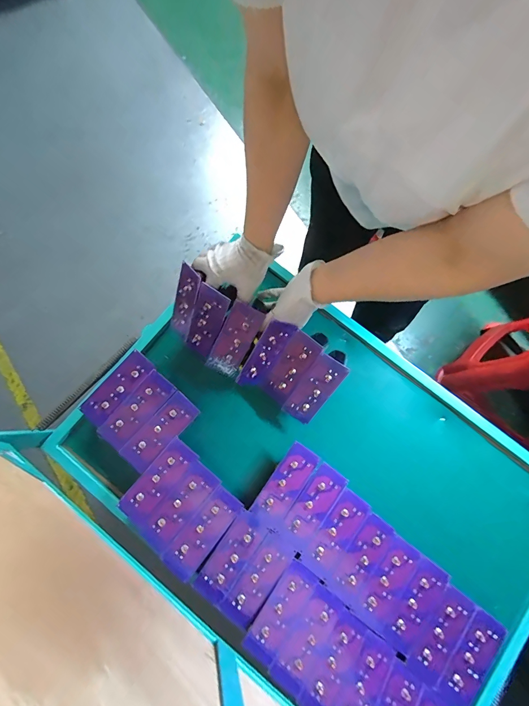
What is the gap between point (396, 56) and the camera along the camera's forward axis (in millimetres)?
201

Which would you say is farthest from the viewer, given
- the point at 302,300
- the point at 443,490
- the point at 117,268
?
the point at 117,268

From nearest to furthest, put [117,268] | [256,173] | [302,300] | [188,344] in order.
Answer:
[256,173] → [302,300] → [188,344] → [117,268]

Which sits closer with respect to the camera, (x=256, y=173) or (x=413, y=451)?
(x=256, y=173)

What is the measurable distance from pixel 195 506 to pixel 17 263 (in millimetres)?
1336

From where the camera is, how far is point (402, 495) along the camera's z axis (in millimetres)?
682

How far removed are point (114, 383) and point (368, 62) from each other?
549 millimetres

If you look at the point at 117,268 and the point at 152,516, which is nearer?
the point at 152,516

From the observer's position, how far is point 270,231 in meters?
0.491

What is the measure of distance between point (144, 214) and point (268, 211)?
1026mm

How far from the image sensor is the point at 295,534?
21.55 inches

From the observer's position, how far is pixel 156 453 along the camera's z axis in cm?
56.6

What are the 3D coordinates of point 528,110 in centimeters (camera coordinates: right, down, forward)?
(13.4, -12.3, 17.1)

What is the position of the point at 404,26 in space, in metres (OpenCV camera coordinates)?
(0.078, -0.182, 0.188)

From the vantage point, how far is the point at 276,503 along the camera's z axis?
554mm

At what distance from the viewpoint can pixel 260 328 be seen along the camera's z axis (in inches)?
21.18

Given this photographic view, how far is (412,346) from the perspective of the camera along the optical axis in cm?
129.3

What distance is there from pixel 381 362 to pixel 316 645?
1.580ft

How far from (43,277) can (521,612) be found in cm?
169.9

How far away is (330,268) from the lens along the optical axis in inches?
18.68

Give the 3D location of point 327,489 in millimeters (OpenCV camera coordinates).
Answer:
(105, 226, 560)

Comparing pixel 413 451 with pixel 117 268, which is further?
pixel 117 268

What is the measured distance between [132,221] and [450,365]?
1.315 metres
